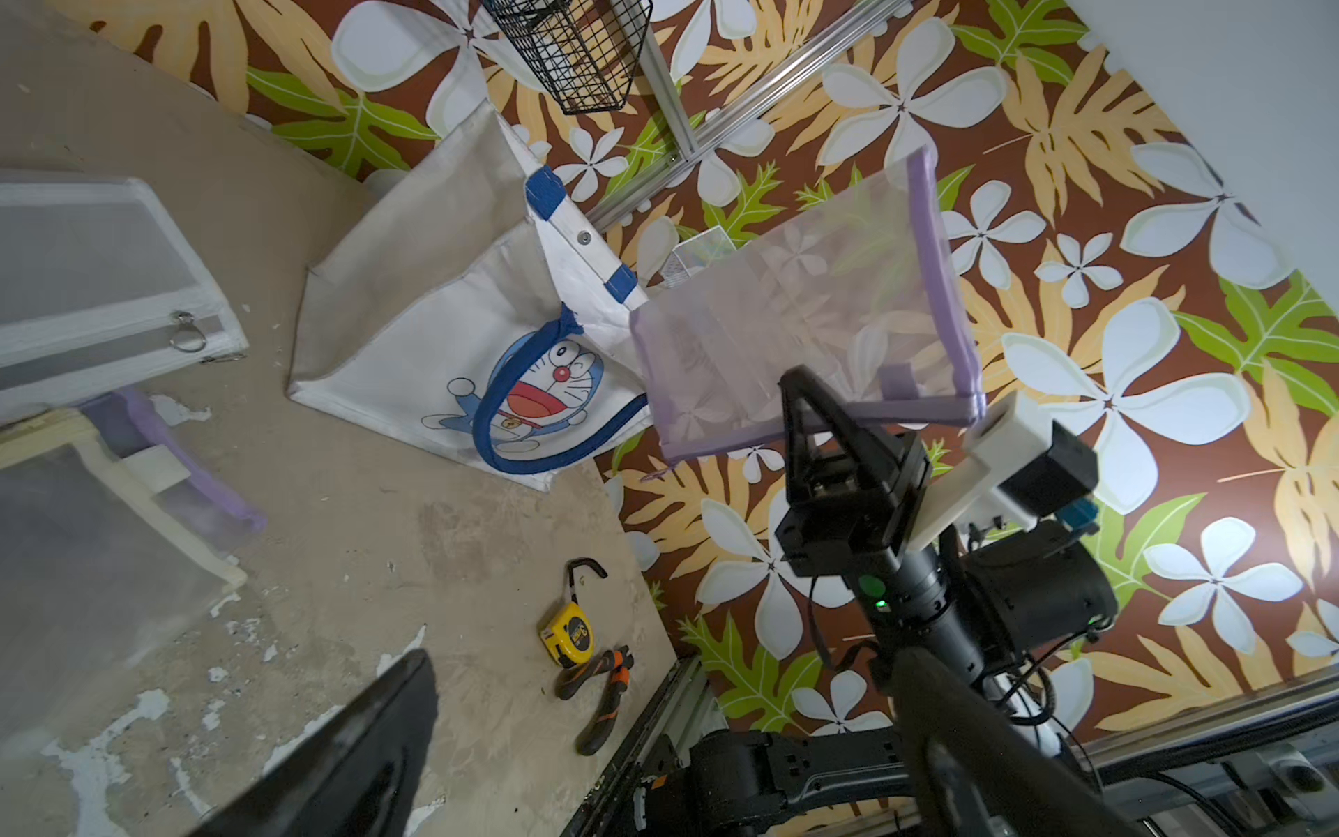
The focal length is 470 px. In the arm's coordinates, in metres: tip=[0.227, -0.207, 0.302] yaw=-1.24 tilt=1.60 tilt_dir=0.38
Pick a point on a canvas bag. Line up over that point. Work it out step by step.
Canvas bag: at (467, 341)
Spot straight below the gripper: below the image
Offset right in the image ≈ -0.074 m
Offset up in the image ≈ 0.311 m
Image right, in the arm's axes = (cos(yaw), sin(yaw)) = (cos(-1.24), sin(-1.24)) = (0.325, -0.946)
Image up, in the arm's axes = (-sin(yaw), cos(yaw)) = (0.946, 0.325)
Move = offset right × image right + offset up × image up = -0.074 × (0.325, -0.946) + 0.311 × (0.946, 0.325) = (0.270, 0.171) m
Target = tip + move = (0.227, -0.207) + (0.270, 0.171) = (0.497, -0.036) m
Length of the move = √(0.270² + 0.171²) = 0.320 m
Lined up to begin with (within 0.02 m)? 0.320 ≥ 0.02, so no
